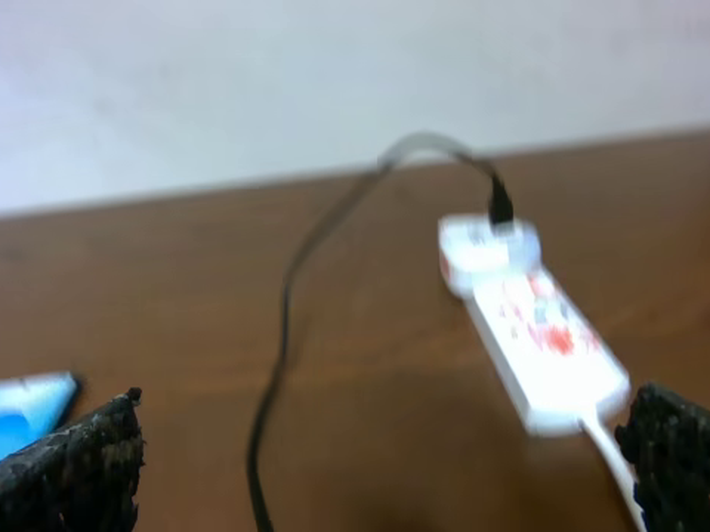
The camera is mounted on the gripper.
Looking through the camera, the socket at column 533, row 325 is about 307 mm away.
Of the point at column 688, row 507 and the point at column 490, row 95, the one in front from the camera's view is the point at column 688, row 507.
Relative to the camera, the point at column 685, row 183 sits at a depth of 511 mm.
The point at column 268, row 427 is at a depth of 294 mm.
Comparing the point at column 443, row 506 with the point at column 658, row 458, the object at greater depth is the point at column 443, row 506.
From where the picture was taken, the point at column 193, row 64 is about 529 mm away.
